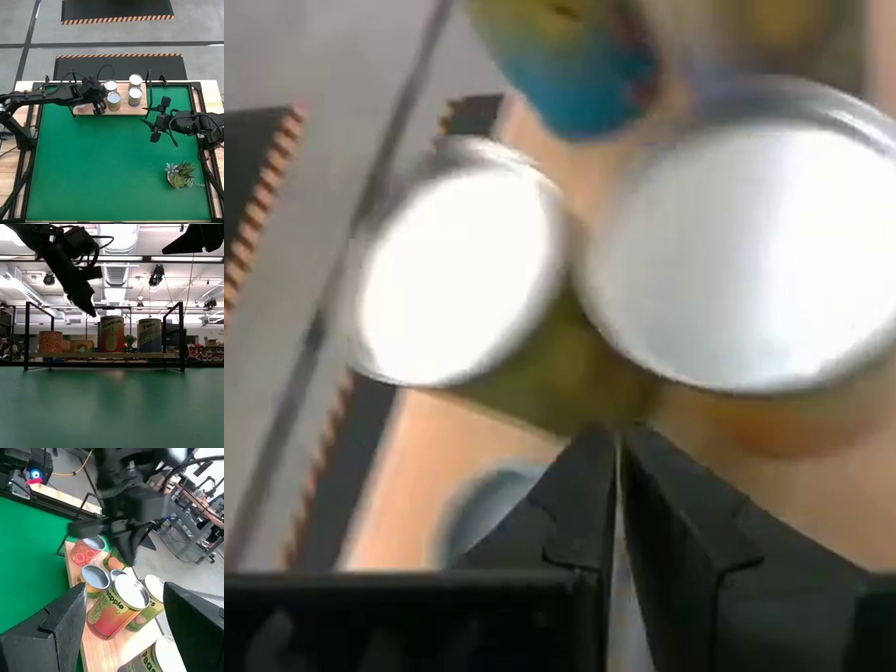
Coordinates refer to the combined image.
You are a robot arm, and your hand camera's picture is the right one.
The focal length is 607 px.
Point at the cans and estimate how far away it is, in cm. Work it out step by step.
Location: (764, 235)
Endpoints: (697, 386), (843, 94)
Apparent size = sqrt((843 - 697)**2 + (386 - 94)**2) = 326 px
Physical size ~ 6.5 cm
Depth = focal length * physical size / apparent size = 607 * 6.5 / 326 = 12.1 cm
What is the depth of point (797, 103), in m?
0.123
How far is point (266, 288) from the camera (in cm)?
170.3
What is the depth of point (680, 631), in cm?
7.0
